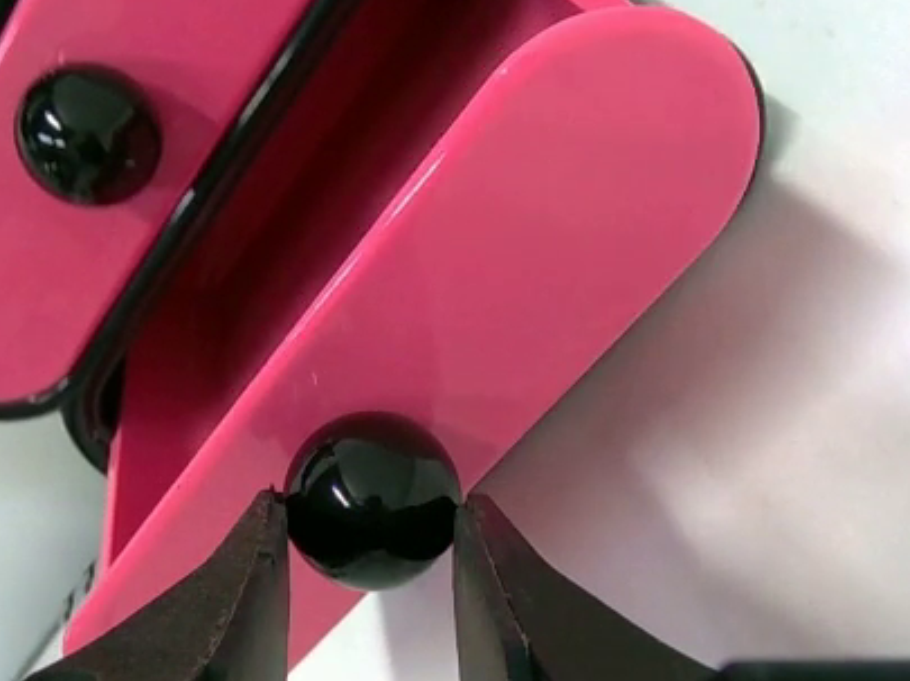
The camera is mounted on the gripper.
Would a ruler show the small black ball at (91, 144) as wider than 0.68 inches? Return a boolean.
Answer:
True
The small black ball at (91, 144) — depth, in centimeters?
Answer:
About 18.4 centimeters
